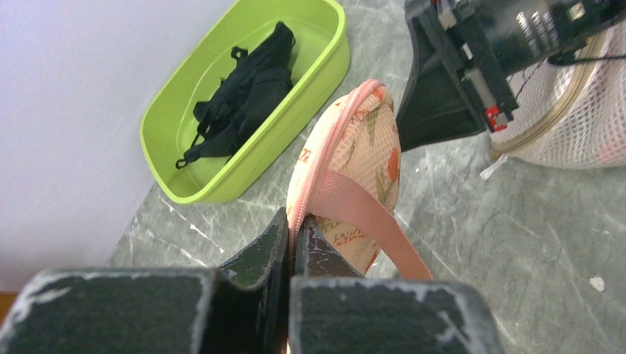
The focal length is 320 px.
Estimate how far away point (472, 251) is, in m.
0.306
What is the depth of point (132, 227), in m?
0.595
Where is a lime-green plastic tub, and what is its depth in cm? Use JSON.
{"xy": [214, 180], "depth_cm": 40.5}
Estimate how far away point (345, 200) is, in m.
0.144
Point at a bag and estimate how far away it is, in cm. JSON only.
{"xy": [257, 85], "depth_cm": 43.2}
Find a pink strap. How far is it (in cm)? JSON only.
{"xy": [342, 203], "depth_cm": 14.3}
